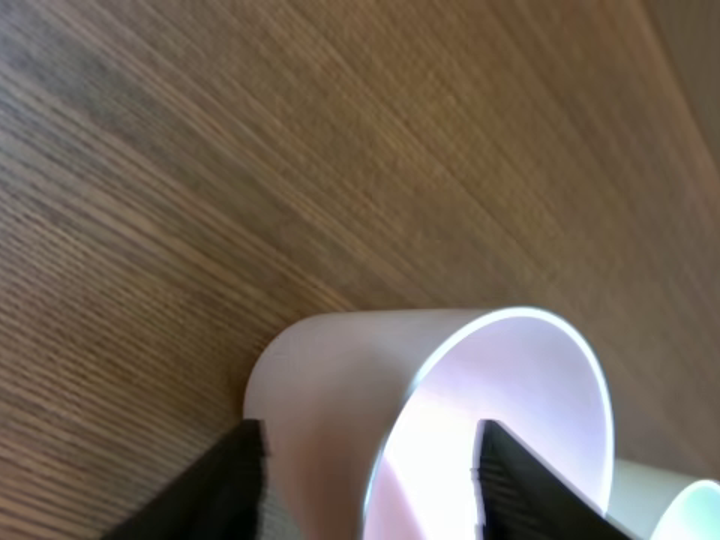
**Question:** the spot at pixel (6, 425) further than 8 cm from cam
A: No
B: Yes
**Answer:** B: Yes

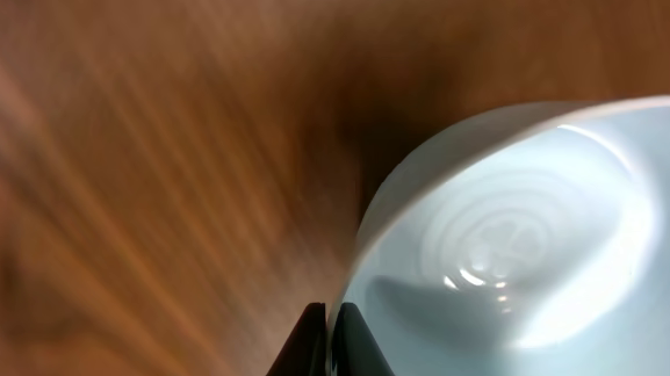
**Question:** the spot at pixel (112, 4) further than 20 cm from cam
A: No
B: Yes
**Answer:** A: No

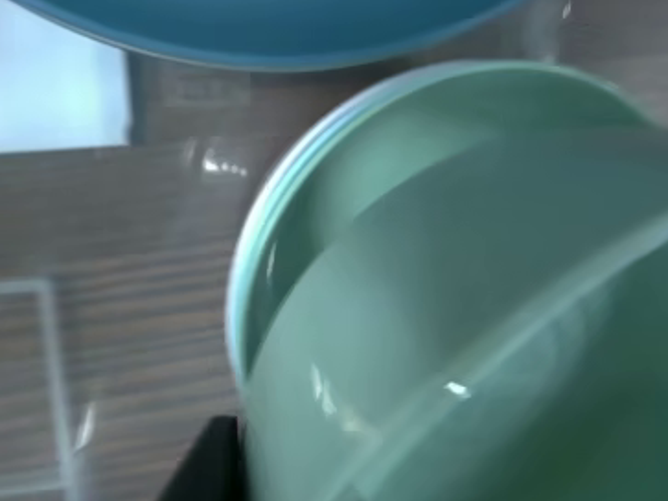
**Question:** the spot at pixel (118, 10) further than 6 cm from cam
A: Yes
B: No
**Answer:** A: Yes

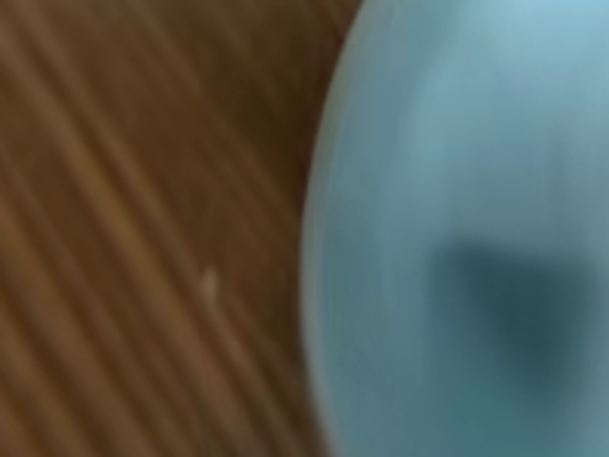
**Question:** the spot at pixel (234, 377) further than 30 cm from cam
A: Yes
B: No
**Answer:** B: No

